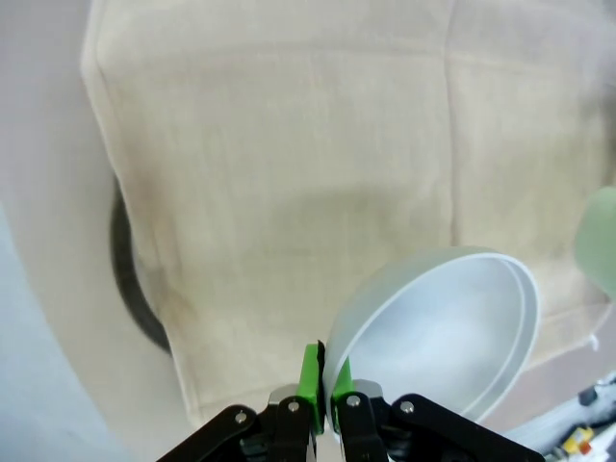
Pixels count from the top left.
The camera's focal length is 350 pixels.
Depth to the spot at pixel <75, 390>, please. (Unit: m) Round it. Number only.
0.23
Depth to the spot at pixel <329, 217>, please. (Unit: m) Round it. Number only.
0.21
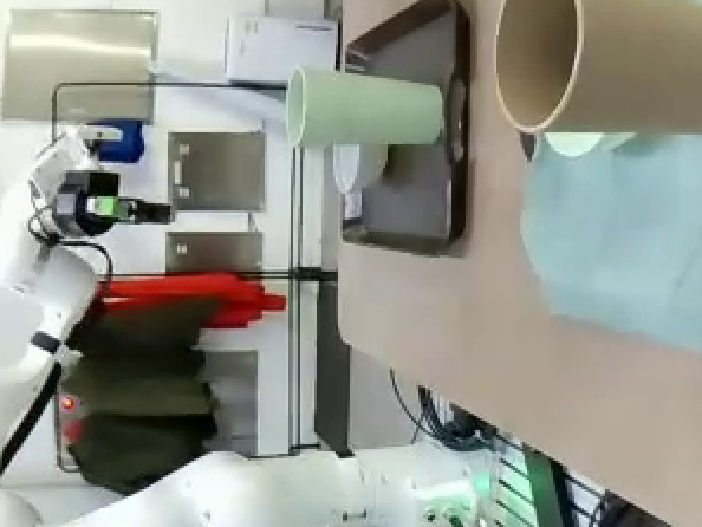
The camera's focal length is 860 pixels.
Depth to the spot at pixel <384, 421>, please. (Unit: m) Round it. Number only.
3.78
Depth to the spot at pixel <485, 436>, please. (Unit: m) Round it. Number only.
1.11
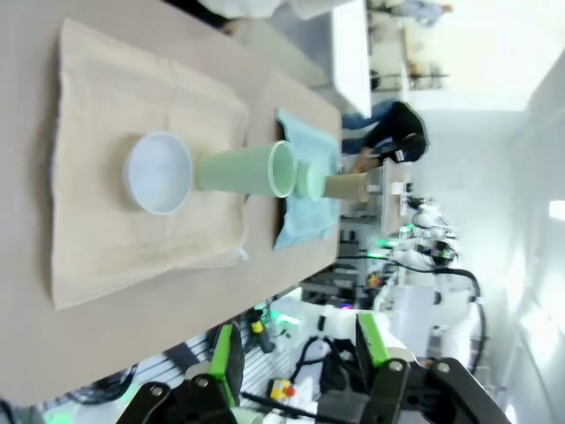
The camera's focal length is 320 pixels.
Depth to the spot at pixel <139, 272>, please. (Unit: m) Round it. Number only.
0.50
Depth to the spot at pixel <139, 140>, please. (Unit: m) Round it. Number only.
0.46
